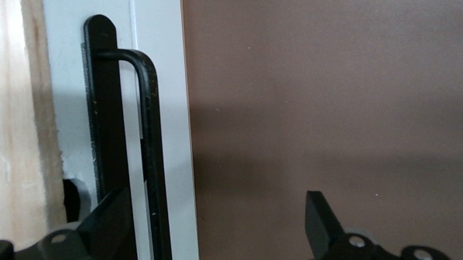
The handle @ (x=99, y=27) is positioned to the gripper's left.
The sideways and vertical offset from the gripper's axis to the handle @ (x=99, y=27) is 7.1 centimeters to the left and 10.0 centimeters up.
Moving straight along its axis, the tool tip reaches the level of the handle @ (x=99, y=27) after 2.1 centimeters.
